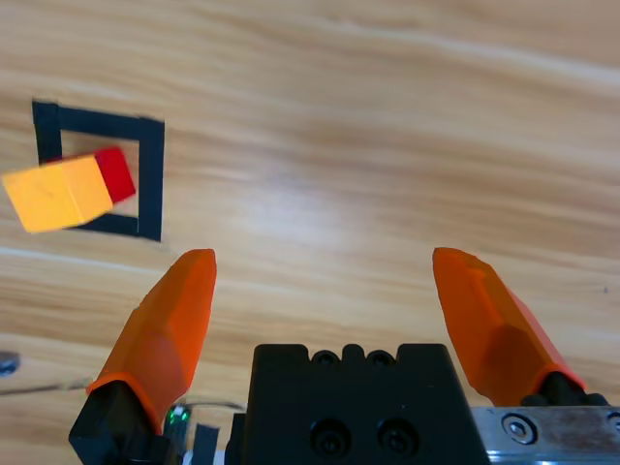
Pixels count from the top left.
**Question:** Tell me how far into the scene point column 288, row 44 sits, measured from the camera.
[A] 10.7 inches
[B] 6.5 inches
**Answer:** [A]

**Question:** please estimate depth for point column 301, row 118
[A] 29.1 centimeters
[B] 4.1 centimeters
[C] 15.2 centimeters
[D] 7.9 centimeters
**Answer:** [A]

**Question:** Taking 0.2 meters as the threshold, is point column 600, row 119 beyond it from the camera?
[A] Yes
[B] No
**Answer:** [A]

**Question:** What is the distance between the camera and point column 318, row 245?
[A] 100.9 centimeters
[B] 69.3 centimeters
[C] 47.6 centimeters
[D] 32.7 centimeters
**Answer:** [D]

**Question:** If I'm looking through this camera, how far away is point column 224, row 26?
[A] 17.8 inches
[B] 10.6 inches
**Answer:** [B]

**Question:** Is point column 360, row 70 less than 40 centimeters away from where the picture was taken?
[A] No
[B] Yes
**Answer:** [B]

